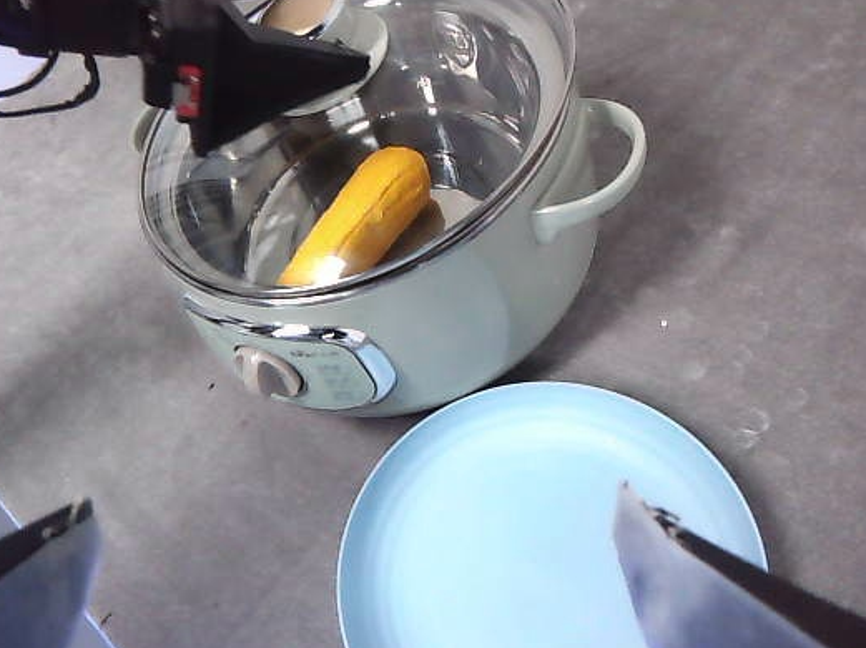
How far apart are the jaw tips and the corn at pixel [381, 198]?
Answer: 31.7 cm
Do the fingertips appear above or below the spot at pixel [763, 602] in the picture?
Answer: above
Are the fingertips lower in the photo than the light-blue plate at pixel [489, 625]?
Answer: no
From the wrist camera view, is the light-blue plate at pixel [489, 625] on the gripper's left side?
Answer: no
